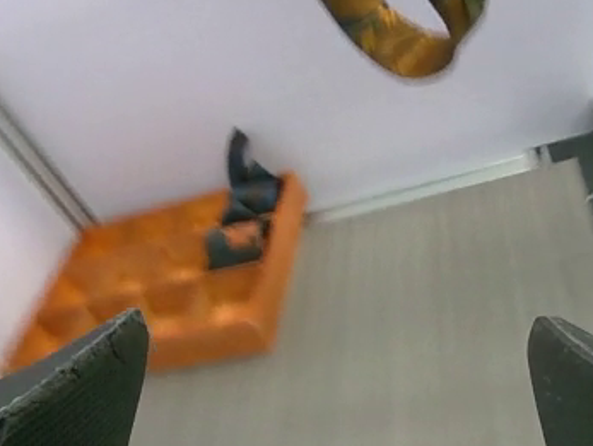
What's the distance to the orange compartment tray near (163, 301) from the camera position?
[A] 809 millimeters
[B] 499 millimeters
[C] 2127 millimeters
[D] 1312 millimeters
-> [A]
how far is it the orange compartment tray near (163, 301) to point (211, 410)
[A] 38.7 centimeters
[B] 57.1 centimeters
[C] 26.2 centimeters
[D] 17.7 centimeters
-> [D]
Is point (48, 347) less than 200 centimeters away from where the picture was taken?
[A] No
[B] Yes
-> [B]
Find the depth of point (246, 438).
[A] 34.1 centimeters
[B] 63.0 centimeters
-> [B]
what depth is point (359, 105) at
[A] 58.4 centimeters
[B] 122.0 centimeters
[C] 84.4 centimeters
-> [C]
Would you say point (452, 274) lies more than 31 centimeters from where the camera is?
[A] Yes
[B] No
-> [A]
